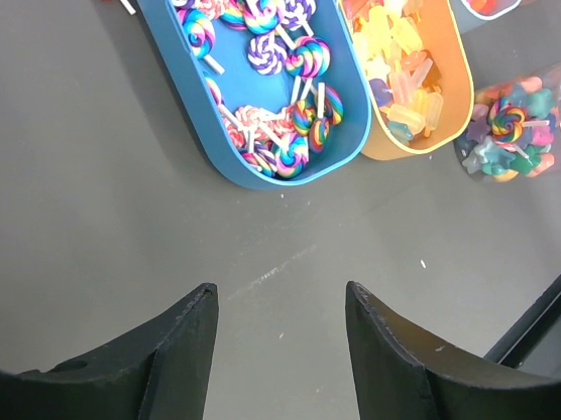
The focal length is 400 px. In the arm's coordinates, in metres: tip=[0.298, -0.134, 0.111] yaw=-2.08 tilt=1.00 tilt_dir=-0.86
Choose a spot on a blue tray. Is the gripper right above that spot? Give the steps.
Blue tray: at (244, 86)
Going straight down, the gripper lands at: (202, 280)
Gap right in the picture ≈ 0.021 m
Gap up in the picture ≈ 0.120 m
Picture right, in the arm's axes = (cos(yaw), sin(yaw)) = (cos(-2.08), sin(-2.08)) = (-0.487, -0.873)
Picture up, in the arm's axes = (-sin(yaw), cos(yaw)) = (0.873, -0.487)
Move = gap right * picture right + gap up * picture up = 0.021 * (-0.487, -0.873) + 0.120 * (0.873, -0.487) = (0.095, -0.077) m
New position = tip + move = (0.298, -0.134) + (0.095, -0.077) = (0.393, -0.211) m
Distance to move = sqrt(0.095^2 + (-0.077)^2) = 0.122 m
Lined up (within 0.02 m)? 0.122 >= 0.02, so no
